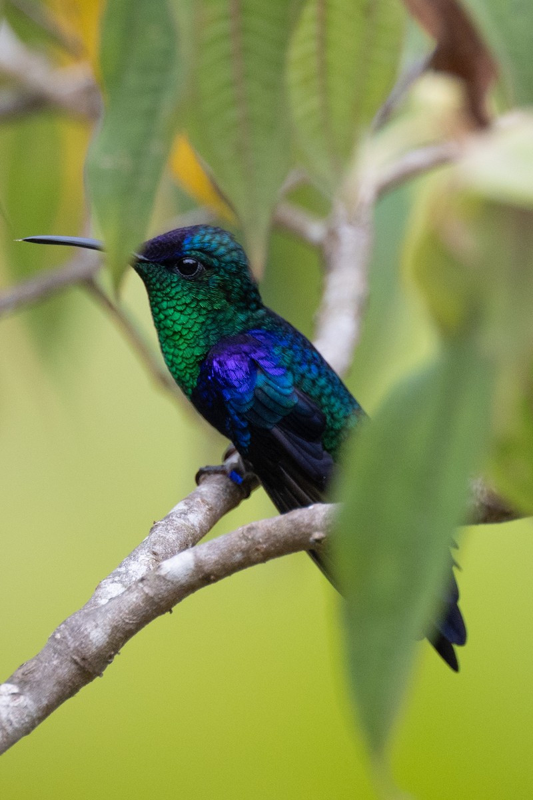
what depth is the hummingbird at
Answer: Approximately 0.209 meters.
